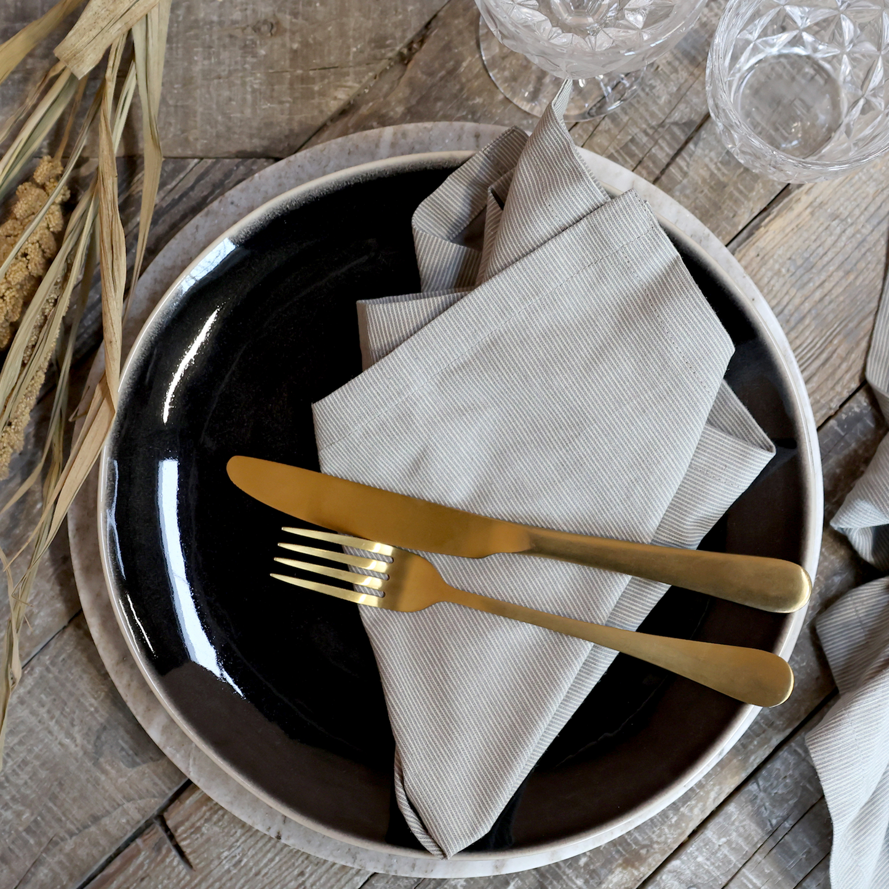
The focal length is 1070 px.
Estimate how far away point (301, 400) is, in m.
0.427
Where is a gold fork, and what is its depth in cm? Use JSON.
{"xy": [431, 589], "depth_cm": 40.3}
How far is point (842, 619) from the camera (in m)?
0.452
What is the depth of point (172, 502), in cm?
42.8
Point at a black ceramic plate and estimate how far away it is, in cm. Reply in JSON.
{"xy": [318, 646], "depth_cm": 42.8}
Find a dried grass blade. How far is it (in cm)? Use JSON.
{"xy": [110, 230], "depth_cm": 40.1}
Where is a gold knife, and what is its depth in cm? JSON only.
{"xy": [512, 536], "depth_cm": 39.7}
